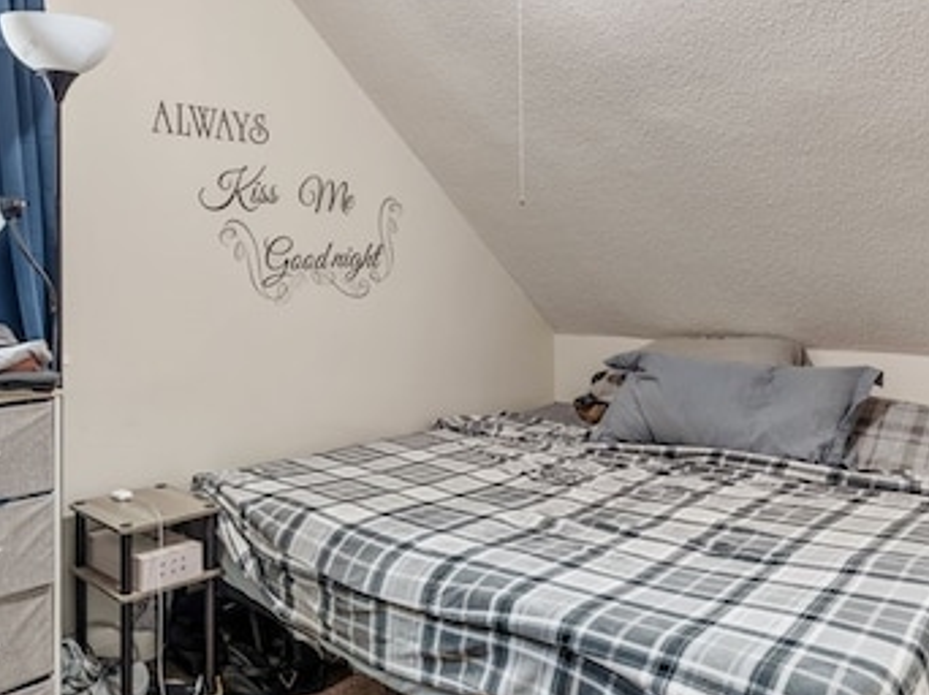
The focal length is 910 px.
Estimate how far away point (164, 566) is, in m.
2.451
